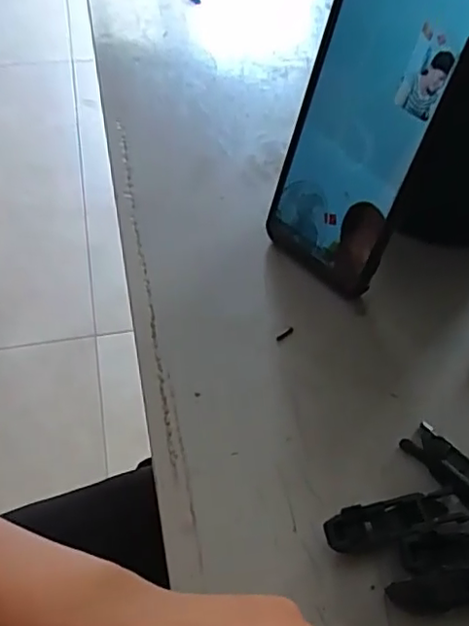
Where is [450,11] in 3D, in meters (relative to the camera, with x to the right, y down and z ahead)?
(0.095, -0.130, 0.272)

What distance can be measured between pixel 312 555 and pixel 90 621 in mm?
114

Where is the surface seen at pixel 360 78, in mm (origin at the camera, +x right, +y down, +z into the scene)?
(63, -114, 308)

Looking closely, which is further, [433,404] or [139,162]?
[139,162]

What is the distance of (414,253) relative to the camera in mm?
366

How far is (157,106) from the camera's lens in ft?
1.63

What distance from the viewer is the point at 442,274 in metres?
0.36

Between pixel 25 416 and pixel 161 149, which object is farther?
pixel 25 416

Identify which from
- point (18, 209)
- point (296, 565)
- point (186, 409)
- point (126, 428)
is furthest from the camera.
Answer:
point (18, 209)

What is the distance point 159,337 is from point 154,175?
0.14 m

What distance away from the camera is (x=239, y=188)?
0.43 metres

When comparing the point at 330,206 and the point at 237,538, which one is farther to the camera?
the point at 330,206

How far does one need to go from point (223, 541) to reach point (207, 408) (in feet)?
0.25

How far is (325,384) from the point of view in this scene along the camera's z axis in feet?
1.09

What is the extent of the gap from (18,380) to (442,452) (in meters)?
0.83

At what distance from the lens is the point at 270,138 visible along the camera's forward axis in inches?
18.21

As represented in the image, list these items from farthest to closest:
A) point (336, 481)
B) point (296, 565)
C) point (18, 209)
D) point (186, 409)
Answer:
point (18, 209), point (186, 409), point (336, 481), point (296, 565)

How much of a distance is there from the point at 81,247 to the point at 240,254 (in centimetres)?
86.4

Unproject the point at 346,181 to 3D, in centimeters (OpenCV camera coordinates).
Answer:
(6.4, -7.2, 34.3)

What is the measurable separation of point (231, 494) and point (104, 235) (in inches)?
37.84

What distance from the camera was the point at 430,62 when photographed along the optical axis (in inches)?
11.28

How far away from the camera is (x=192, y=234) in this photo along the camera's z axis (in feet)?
1.35

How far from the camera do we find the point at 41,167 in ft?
4.45
